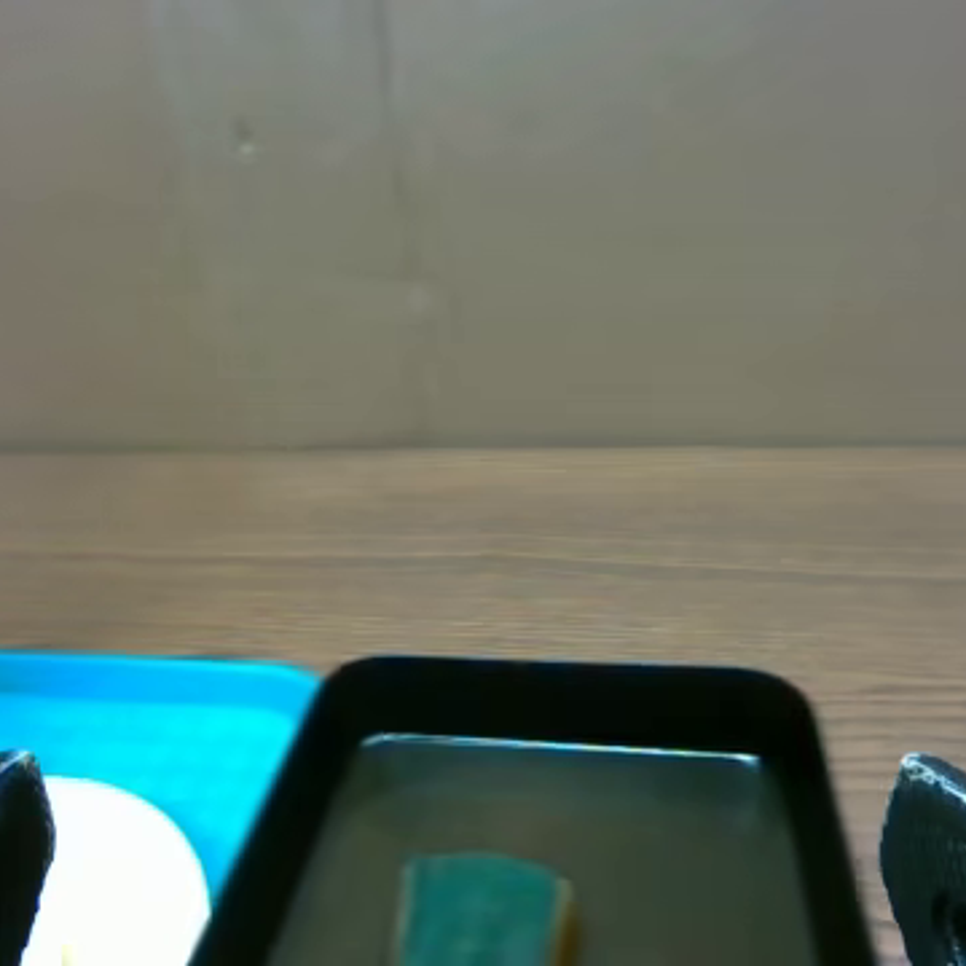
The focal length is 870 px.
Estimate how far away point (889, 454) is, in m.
0.57
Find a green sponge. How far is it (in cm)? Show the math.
Location: (484, 913)
Edges: (401, 909), (570, 909)
Size in the image = 570 - 401 = 169 px
Physical size ~ 5.4 cm
Distance from the camera = focal length * physical size / size in the image = 870 * 5.4 / 169 = 27.8 cm
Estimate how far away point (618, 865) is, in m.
0.30
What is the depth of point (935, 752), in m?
0.34
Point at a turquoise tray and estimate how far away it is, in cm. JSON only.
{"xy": [162, 725], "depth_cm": 38.6}
